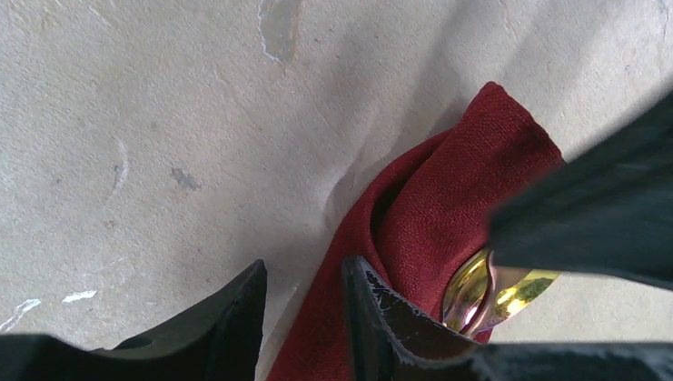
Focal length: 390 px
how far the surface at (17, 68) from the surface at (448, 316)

17 centimeters

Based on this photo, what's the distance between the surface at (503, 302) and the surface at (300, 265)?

9 centimeters

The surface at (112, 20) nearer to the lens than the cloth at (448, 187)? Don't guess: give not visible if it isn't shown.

yes

